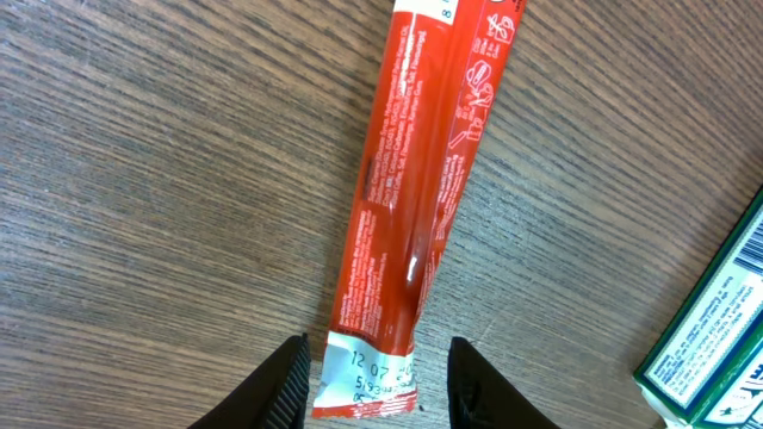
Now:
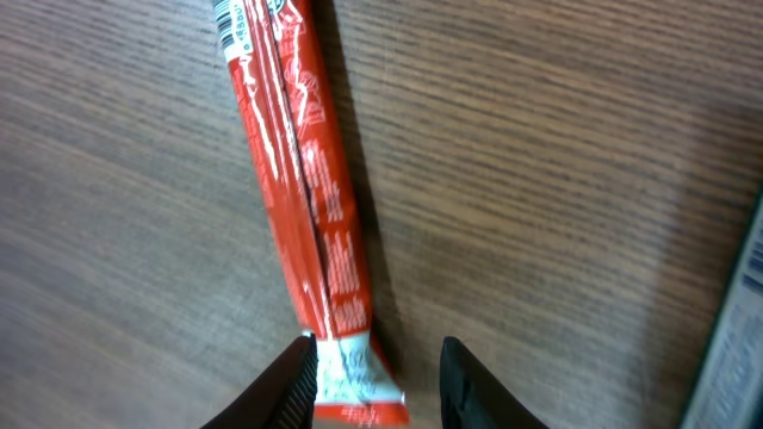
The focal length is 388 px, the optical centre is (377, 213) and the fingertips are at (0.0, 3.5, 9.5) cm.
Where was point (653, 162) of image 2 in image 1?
[714, 182]
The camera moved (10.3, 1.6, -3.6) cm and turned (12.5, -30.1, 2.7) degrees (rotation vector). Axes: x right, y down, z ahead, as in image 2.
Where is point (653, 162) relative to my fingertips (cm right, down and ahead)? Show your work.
In image 1: (714, 182)
Lens distortion: small
Corrected for the turn = (714, 182) rotated by (-12.5, 30.1, -2.7) degrees = (1502, 239)
Disparity in x = 1502 - 653 = 849 px
Pixels from centre = 1502 - 377 = 1125 px
Depth = (focal length · move right - pixels from centre · move ahead) / disparity = (388 · 10.3 - 1125 · (-3.6)) / 849 = (3996.4 - (-4050)) / 849 = 8046.4 / 849 = 9.5 cm
Right of the camera = (x - centre x) · depth / focal length = (653 - 377) · 9.5 / 388 = 6.8 cm
Down from the camera = (y - centre y) · depth / focal length = (162 - 213) · 9.5 / 388 = -1.2 cm
From the fingertips = (right, down, depth) - fingertips = (6.8, -1.2, 9.5) - (0.0, 3.5, 9.5) = (6.8, -4.7, 0.0) cm
Would the fingertips close on that exact spot? no
